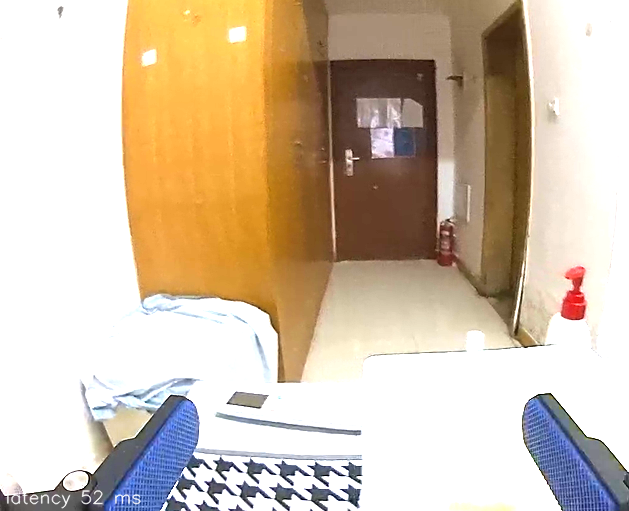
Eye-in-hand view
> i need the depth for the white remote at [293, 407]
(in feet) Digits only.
1.5
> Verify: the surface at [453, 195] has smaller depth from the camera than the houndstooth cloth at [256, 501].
Nope
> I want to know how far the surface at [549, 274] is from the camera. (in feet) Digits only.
5.5
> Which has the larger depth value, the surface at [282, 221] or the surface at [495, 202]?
surface at [495, 202]
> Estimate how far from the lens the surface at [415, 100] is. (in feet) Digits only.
11.5
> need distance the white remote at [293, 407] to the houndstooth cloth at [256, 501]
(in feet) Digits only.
0.5
